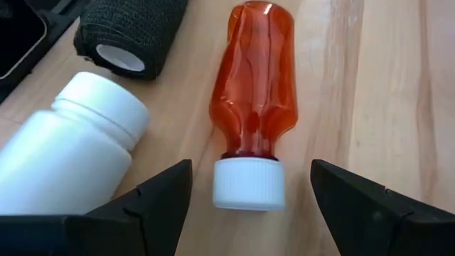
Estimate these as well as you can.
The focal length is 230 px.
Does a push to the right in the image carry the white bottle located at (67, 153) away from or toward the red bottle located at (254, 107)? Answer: toward
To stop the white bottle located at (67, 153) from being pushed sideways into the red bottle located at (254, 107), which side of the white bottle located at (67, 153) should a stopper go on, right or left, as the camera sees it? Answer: right
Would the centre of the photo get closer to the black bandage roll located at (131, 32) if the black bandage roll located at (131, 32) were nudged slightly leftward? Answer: no
